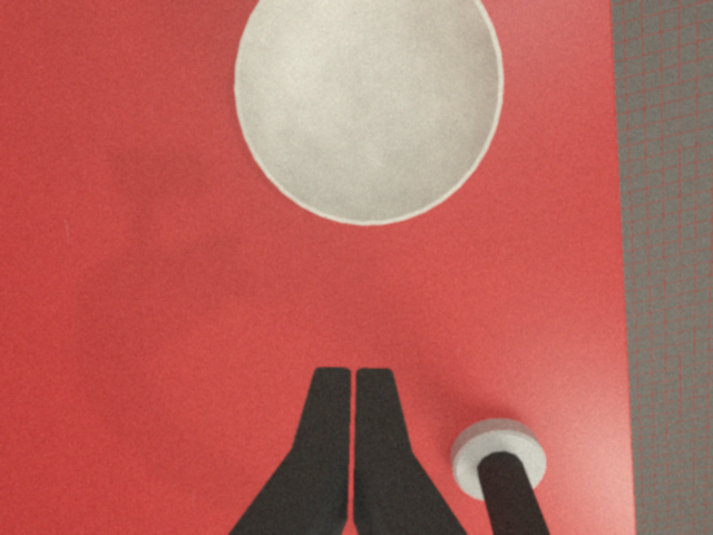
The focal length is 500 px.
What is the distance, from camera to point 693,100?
4.025 feet

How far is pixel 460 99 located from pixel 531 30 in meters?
0.07

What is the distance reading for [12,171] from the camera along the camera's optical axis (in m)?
0.41

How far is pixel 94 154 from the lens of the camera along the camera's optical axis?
399 millimetres

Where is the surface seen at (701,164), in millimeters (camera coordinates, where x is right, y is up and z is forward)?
(890, 266, 1283)

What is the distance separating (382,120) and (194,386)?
0.30m

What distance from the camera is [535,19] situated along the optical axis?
1.167 ft

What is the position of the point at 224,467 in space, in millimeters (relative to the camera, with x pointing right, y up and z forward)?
(-137, -207, 516)

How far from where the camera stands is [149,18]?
1.185 ft

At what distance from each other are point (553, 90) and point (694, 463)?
5.823ft

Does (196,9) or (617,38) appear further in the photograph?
(617,38)

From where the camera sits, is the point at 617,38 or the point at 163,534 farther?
the point at 617,38

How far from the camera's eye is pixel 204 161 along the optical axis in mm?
399

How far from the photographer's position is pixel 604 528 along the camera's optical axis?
0.54 meters

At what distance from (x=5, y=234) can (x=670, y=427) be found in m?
1.83

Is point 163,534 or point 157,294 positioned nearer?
point 157,294

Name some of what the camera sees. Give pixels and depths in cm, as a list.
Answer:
- bowl [369,101]: 37.5 cm

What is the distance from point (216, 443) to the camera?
504 mm
